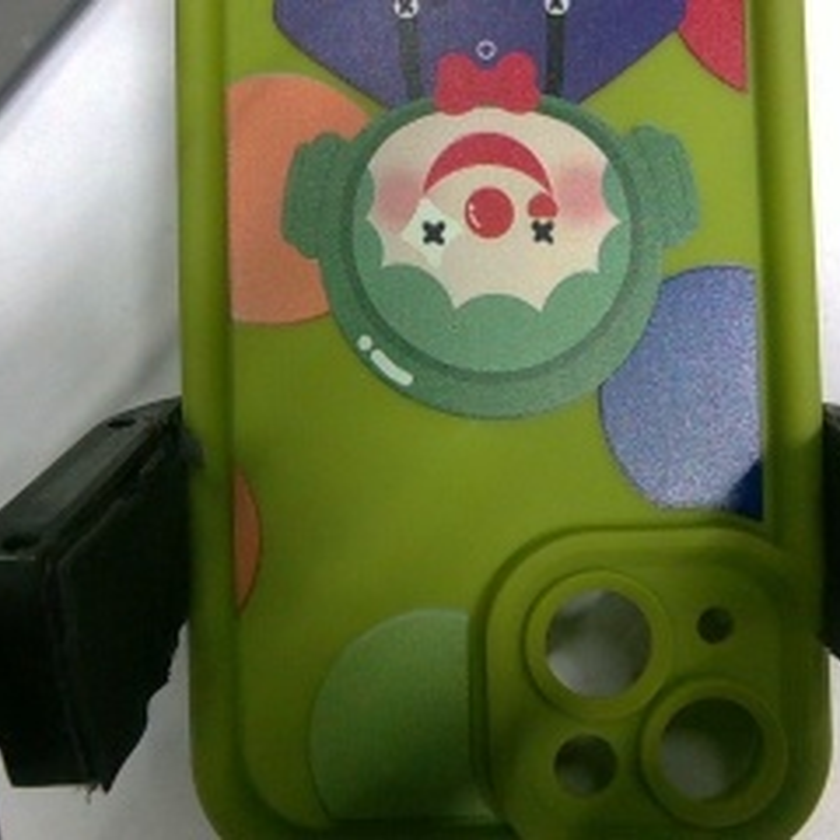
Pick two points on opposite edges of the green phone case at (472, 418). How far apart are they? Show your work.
True size ≈ 6.8 cm
Opposite edges: (195, 423), (821, 412)
Apparent size = √((821 - 195)² + (423 - 412)²) = 626 px
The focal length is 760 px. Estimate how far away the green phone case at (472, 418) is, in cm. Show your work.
Depth = focal length × true size / apparent size = 760 × 6.8 / 626 = 8.3 cm
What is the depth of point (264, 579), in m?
0.083
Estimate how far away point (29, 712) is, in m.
0.064
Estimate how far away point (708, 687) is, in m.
0.080
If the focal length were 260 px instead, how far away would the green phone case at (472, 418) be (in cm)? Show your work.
Depth = focal length × true size / apparent size = 260 × 6.8 / 626 = 2.8 cm
